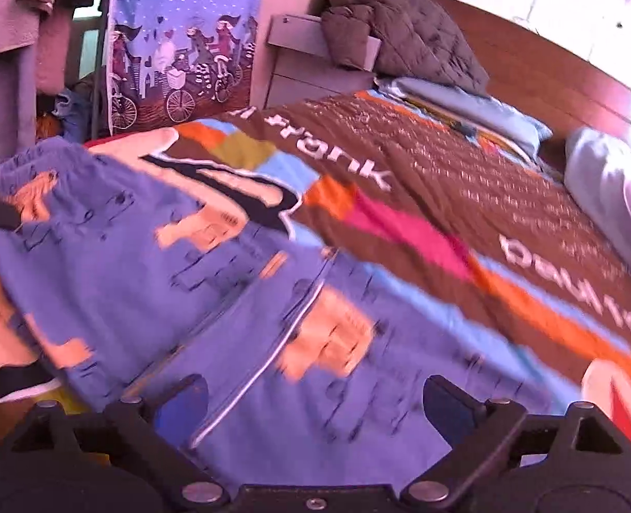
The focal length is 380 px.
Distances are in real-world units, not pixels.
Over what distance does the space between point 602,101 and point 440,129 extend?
1.01 meters

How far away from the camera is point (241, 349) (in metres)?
0.18

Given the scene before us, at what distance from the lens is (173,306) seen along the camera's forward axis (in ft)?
0.61

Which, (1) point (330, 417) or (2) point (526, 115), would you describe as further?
(2) point (526, 115)

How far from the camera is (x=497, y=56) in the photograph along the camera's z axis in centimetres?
143.6

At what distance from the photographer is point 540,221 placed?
645 mm

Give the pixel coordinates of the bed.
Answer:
(507, 175)

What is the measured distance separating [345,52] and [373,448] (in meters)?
1.30

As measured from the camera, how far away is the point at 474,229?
0.48 metres

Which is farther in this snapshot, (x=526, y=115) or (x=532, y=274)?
(x=526, y=115)

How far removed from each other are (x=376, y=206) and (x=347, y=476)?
0.34 metres

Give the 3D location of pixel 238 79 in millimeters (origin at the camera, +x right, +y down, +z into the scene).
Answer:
(-237, -555, 1098)

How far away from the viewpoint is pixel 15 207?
19.2cm

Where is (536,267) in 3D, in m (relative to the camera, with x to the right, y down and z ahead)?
(0.292, 0.010, 0.451)

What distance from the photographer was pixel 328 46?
119.8cm

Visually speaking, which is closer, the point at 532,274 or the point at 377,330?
the point at 377,330

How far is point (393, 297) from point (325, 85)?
128.1cm

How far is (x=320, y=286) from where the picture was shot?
238 millimetres
